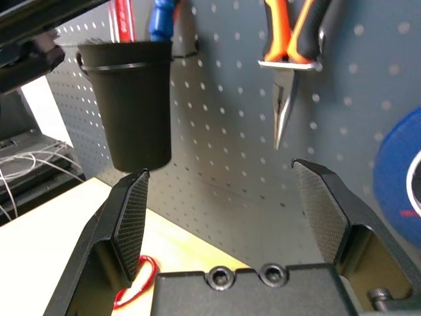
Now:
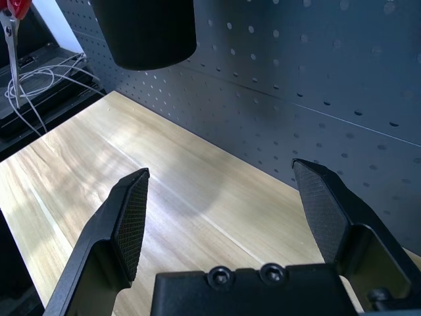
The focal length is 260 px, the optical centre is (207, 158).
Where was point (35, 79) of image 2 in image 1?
[15, 163]
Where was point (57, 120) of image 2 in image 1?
[31, 202]
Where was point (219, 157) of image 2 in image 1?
[188, 241]
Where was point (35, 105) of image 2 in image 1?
[11, 188]
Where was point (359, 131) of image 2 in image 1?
[294, 221]
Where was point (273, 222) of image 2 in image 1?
hidden
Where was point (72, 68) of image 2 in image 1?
[54, 154]
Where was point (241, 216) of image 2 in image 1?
hidden
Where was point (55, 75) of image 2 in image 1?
[36, 160]
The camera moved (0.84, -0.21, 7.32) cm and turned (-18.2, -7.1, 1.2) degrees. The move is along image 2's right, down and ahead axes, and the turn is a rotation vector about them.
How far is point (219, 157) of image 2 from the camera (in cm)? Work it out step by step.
Same point in image 1: (188, 241)
Lens distortion: small
Corrected for the turn = (188, 241) rotated by (18.2, 7.1, -1.2) degrees = (221, 156)
Shift in x = 221 - 219 = 2 px, too small to triangulate
Estimated depth ≈ 38.9 cm
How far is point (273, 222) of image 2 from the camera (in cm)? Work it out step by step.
Same point in image 1: hidden, so can't triangulate
Estimated depth ≈ 30.0 cm
